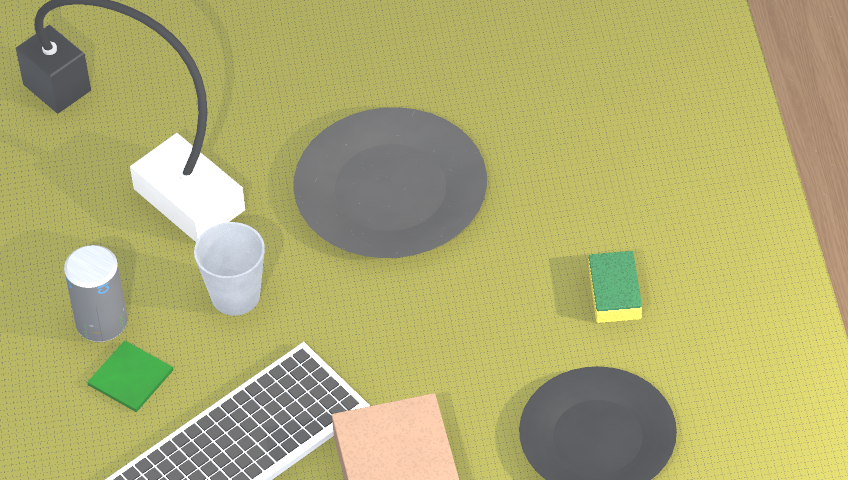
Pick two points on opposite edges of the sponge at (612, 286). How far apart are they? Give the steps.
Actual size ≈ 5.8 cm
Opposite edges: (592, 290), (638, 283)
Size in pixels = √((638 - 592)² + (290 - 283)²) = 47 px
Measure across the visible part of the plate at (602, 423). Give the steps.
Actual size ≈ 18.9 cm
Opposite edges: (520, 423), (675, 423)
Size in pixels = 675 - 520 = 155 px
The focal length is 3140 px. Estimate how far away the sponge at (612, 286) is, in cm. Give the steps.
Depth = focal length × actual size / size in pixels = 3140 × 5.8 / 47 = 387.5 cm
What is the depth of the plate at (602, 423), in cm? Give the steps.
Depth = focal length × actual size / size in pixels = 3140 × 18.9 / 155 = 382.9 cm
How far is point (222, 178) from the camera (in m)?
4.054
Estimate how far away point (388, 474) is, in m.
3.759
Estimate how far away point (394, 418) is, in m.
3.809
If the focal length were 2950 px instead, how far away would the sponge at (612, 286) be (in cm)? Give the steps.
Depth = focal length × actual size / size in pixels = 2950 × 5.8 / 47 = 364.0 cm
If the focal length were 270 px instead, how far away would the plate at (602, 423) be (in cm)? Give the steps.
Depth = focal length × actual size / size in pixels = 270 × 18.9 / 155 = 32.9 cm
